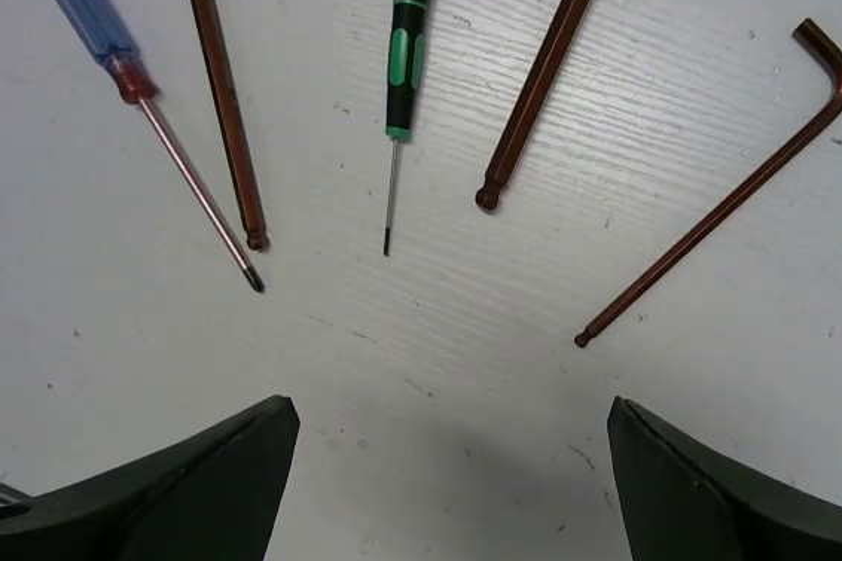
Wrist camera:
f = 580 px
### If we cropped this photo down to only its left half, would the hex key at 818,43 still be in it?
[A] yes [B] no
B

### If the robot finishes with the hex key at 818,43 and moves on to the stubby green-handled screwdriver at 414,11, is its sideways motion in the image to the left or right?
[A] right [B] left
B

